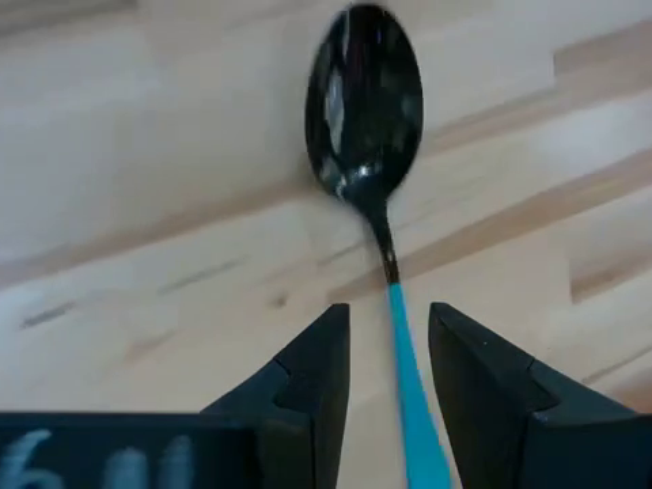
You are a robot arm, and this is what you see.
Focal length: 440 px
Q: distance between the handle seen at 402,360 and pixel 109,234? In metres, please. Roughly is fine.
0.12

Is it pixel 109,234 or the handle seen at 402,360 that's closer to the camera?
pixel 109,234

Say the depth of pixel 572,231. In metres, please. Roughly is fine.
0.19

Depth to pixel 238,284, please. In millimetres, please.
155

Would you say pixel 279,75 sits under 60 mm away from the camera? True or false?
false

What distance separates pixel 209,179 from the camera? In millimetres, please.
145

